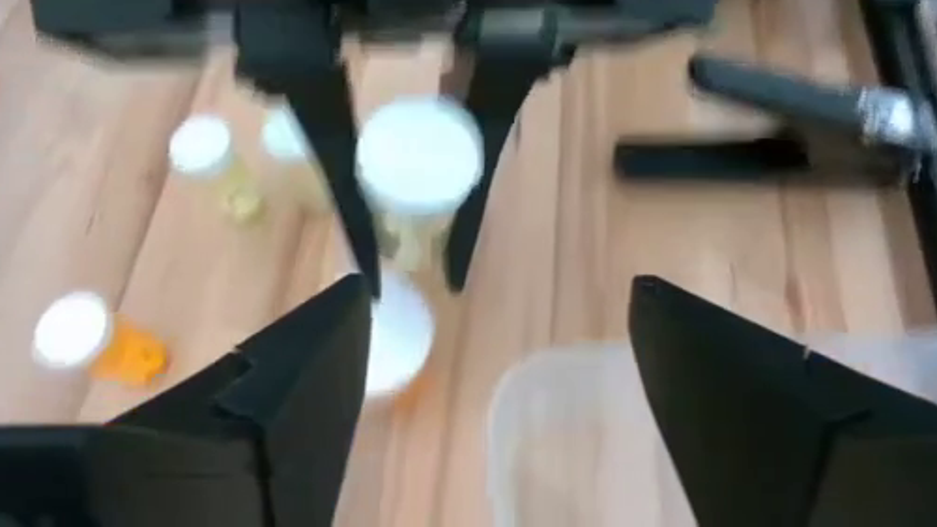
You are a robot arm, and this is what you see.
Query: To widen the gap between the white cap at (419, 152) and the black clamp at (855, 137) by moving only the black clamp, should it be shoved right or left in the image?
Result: right
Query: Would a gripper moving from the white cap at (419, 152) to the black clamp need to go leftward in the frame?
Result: no
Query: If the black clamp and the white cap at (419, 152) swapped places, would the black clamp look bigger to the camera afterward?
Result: yes
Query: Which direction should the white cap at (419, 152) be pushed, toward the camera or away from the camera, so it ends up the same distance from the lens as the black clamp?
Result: away from the camera
